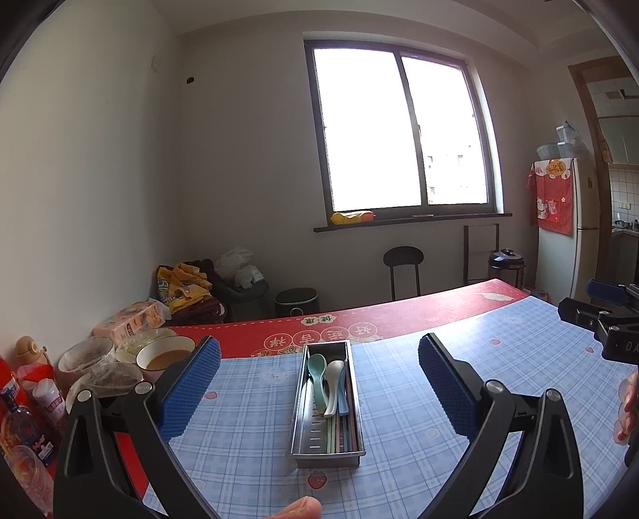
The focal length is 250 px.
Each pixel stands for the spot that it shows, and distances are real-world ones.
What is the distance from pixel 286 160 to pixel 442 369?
4.643 feet

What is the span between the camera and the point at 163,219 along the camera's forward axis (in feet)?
3.471

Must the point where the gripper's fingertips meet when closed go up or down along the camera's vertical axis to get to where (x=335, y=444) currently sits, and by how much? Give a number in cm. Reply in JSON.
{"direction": "down", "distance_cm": 21.8}

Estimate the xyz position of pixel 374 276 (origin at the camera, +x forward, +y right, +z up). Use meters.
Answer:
(1.479, 0.347, -0.064)

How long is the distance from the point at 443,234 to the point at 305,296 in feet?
3.261

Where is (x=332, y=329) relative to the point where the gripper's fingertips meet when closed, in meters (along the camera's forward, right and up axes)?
(0.505, 0.039, -0.133)

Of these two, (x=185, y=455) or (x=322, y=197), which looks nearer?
(x=185, y=455)

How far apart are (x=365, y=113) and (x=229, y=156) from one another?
939 millimetres

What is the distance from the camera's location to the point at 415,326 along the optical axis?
23.04 inches

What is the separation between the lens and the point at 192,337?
2.093 feet

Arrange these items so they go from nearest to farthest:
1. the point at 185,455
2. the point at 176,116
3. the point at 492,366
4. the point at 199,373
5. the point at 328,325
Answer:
the point at 199,373 < the point at 185,455 < the point at 492,366 < the point at 328,325 < the point at 176,116

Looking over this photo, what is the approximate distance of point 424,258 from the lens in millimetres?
1492

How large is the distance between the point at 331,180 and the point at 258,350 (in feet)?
3.958

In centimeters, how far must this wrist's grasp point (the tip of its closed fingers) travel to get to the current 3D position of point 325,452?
26.1

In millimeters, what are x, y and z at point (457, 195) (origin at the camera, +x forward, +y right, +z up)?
(1589, 1051, 529)

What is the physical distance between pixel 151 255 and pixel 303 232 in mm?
833

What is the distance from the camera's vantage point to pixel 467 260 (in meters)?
1.523

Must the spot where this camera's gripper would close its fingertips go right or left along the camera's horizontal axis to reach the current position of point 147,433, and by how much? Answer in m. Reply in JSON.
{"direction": "left", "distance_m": 0.046}

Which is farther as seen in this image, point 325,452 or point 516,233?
point 516,233

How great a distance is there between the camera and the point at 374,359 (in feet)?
1.570

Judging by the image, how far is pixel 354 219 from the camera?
4.563ft

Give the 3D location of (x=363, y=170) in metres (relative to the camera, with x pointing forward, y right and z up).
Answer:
(1.496, 0.298, 0.616)

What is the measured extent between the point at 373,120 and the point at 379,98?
0.631 ft

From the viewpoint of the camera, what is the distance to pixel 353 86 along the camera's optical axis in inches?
53.55

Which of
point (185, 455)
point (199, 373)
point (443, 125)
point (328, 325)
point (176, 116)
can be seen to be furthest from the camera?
point (443, 125)

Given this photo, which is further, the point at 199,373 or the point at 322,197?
the point at 322,197

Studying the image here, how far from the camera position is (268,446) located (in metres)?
0.284
